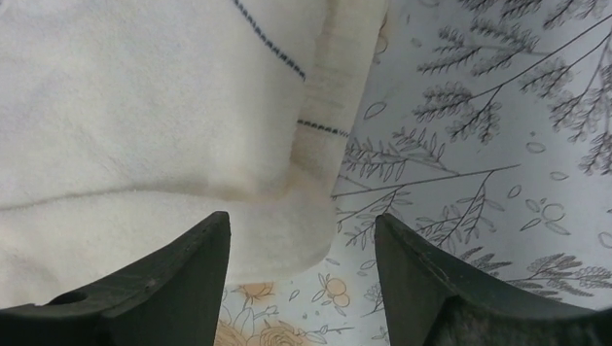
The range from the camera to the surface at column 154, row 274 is 9 cm.
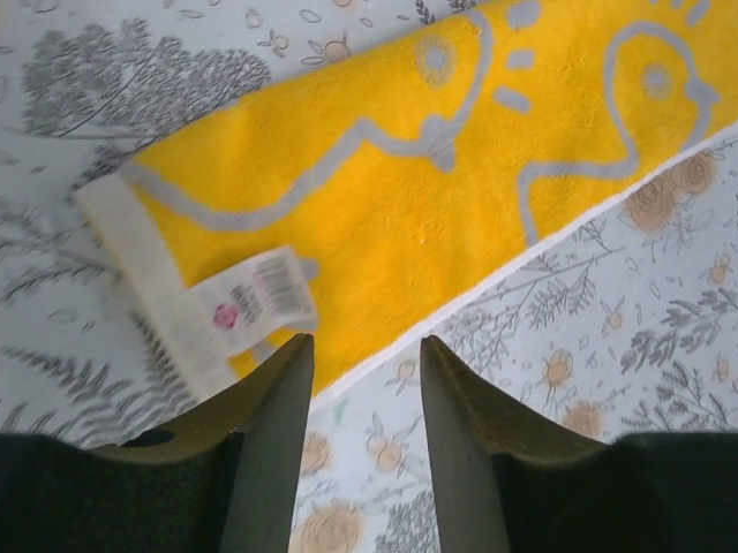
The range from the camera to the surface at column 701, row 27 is 28 cm.
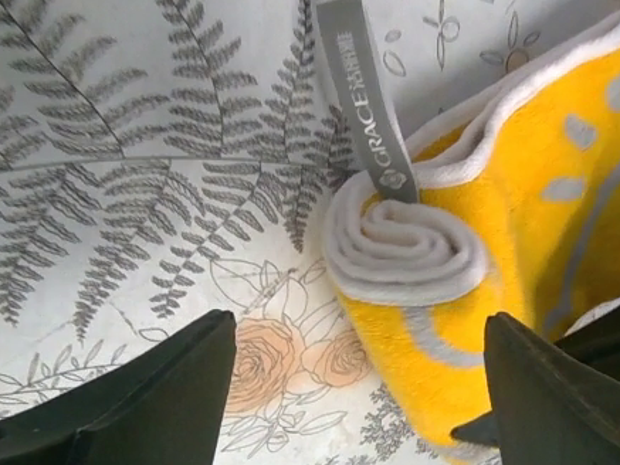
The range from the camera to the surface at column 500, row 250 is 18 cm.
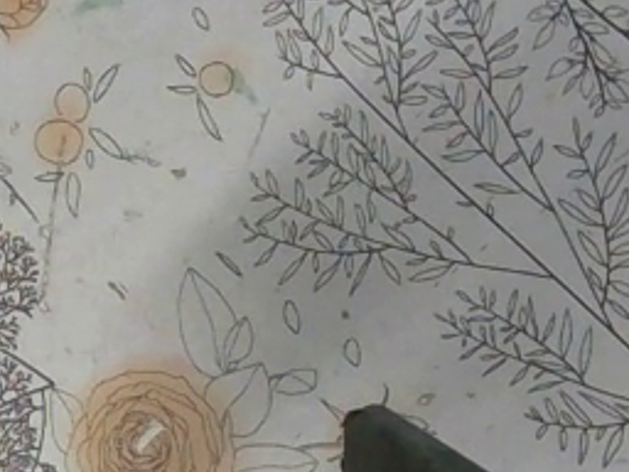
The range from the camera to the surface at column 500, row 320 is 23 cm.
